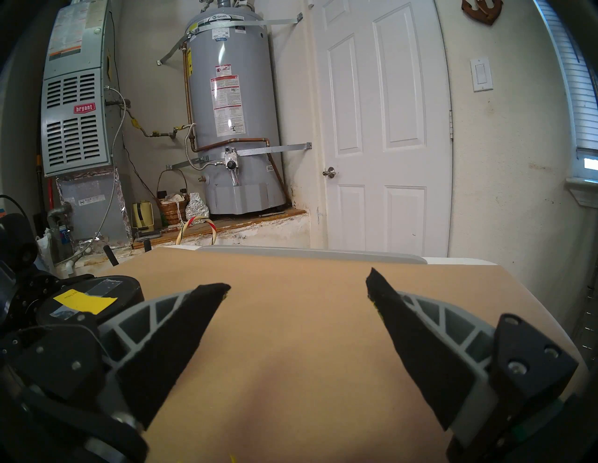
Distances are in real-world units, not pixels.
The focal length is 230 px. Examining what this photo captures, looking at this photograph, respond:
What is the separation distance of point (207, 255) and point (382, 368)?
34.2 cm

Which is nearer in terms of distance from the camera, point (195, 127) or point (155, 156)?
point (195, 127)

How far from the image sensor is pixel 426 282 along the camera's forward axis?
266mm

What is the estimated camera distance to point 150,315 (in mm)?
70

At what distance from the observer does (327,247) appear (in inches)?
63.34

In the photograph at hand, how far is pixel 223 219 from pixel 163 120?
3.115ft

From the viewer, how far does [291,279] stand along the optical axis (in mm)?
304

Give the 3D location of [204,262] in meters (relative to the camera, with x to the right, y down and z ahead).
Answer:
(-0.154, 0.060, 0.376)

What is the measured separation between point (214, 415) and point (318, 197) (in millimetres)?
1469

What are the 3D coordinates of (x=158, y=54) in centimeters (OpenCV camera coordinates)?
(-111.1, -141.3, 155.8)

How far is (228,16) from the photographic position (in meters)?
1.264

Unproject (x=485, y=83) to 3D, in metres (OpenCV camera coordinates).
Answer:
(0.618, -0.467, 0.592)

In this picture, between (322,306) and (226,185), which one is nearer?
(322,306)

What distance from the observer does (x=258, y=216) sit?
1612 mm

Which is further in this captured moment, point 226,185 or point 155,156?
point 155,156

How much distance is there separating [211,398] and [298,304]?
128 millimetres

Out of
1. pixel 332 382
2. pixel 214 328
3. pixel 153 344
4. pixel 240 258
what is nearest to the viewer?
pixel 153 344

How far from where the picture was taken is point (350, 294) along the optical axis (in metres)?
0.259

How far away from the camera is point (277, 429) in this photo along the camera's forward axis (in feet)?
0.388

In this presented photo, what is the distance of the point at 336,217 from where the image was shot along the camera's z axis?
145.8cm

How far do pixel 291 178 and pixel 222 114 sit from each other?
0.671m

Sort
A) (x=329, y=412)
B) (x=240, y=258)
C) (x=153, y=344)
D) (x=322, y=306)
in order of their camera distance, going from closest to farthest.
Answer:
(x=153, y=344)
(x=329, y=412)
(x=322, y=306)
(x=240, y=258)

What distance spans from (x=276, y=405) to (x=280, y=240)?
4.740 feet
